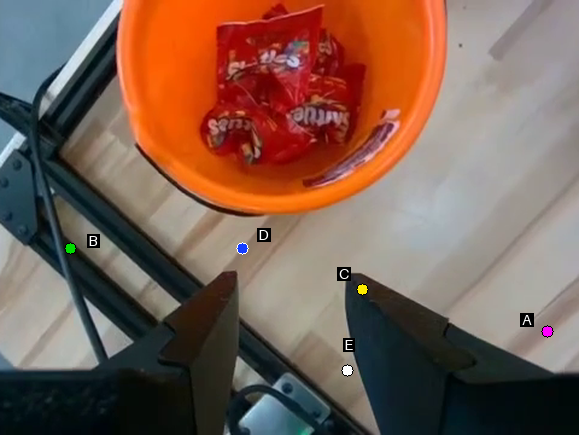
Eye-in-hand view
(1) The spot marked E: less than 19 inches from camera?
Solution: yes
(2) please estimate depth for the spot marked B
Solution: approx. 13.2 inches
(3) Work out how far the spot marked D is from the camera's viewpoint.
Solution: approx. 13.4 inches
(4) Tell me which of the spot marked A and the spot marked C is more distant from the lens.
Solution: the spot marked A
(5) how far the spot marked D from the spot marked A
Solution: approx. 10.3 inches
